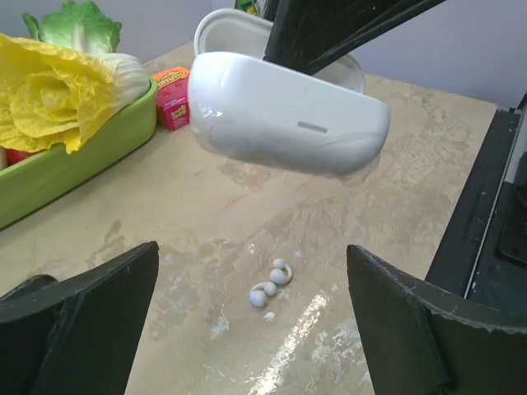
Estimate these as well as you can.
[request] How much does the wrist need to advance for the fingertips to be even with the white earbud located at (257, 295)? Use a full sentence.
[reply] The forward distance from the fingertips along the gripper's axis to the white earbud located at (257, 295) is 5.5 centimeters.
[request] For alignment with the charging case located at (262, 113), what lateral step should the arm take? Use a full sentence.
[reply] The lateral move that lines the hand up with the charging case located at (262, 113) is 0.6 centimeters right.
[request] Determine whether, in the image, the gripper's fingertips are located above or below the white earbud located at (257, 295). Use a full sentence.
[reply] In the image, the gripper's fingertips are above the white earbud located at (257, 295).
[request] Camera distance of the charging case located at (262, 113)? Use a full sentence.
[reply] Along the camera's viewing axis, the charging case located at (262, 113) is 8.4 centimeters out.
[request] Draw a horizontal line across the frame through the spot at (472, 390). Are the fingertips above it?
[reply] Yes.
